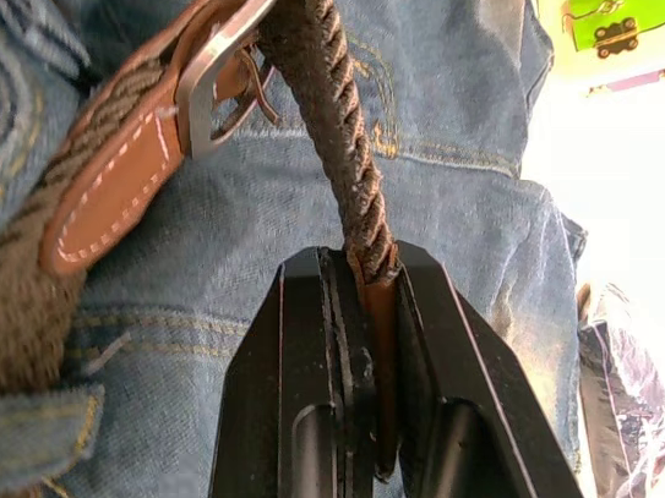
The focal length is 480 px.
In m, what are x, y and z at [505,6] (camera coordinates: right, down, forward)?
(0.097, -0.137, 0.268)

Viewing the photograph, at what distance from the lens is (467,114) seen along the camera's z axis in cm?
26.3

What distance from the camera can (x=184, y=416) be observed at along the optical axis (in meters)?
0.12

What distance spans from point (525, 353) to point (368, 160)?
11.30 inches

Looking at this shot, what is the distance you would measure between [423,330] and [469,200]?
0.21m

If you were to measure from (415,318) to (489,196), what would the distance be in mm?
224

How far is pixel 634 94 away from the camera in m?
0.50

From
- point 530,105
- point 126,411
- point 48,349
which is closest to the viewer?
point 48,349

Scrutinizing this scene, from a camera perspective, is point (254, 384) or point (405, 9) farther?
point (405, 9)

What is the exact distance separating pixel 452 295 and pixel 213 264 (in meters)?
0.08

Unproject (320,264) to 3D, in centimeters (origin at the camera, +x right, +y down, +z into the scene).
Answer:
(-0.2, 0.3, 8.1)

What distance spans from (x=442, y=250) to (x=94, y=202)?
7.54 inches

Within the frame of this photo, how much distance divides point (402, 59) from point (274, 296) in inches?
7.06

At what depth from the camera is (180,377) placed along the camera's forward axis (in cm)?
12.3

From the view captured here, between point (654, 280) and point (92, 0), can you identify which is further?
point (654, 280)

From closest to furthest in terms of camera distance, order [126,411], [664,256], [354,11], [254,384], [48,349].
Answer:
[254,384] < [48,349] < [126,411] < [354,11] < [664,256]

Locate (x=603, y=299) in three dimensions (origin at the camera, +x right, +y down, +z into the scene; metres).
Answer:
(0.245, 0.045, 0.440)

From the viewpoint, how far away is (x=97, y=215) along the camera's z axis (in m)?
0.08

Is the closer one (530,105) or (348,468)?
(348,468)

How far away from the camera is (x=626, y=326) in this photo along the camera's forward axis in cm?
44.3

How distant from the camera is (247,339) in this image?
0.07 meters

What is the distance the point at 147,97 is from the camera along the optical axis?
76 millimetres

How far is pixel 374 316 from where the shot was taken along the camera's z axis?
0.242 feet
